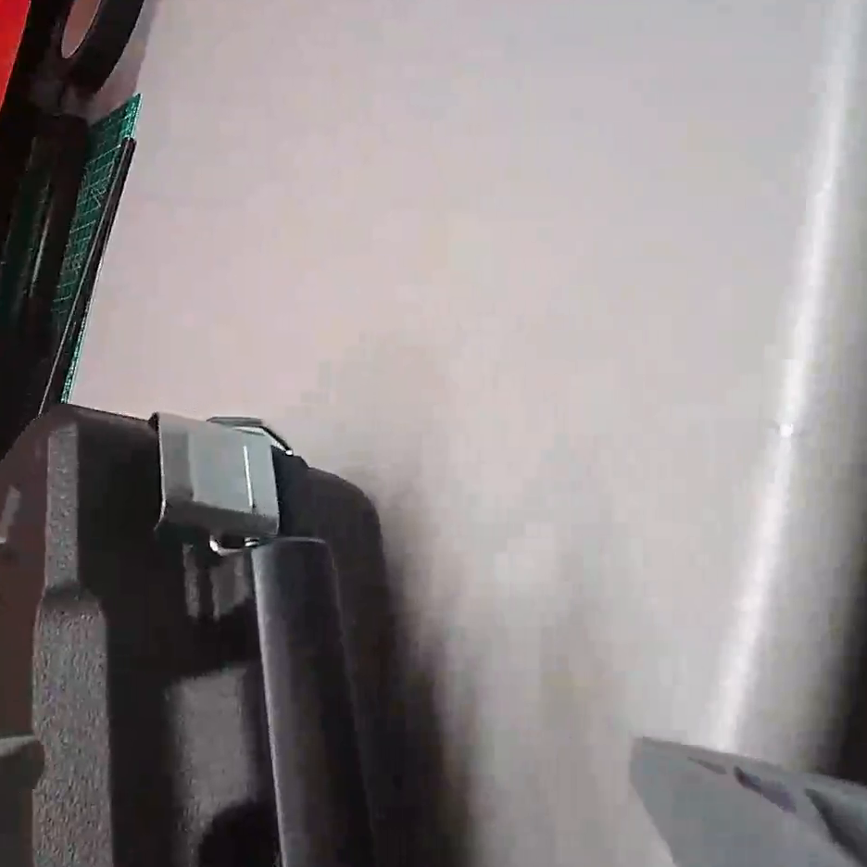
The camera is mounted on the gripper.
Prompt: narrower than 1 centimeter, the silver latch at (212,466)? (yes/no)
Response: no

